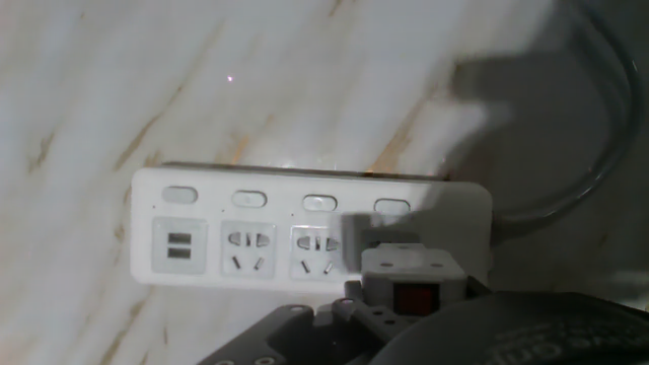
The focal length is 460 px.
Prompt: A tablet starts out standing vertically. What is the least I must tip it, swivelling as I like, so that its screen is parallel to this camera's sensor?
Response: 83°.

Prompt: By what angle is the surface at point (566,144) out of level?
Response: 0°.

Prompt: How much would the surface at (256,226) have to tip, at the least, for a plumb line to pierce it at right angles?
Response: 1°.

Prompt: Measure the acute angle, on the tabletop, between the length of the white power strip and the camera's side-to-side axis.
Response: 2°.

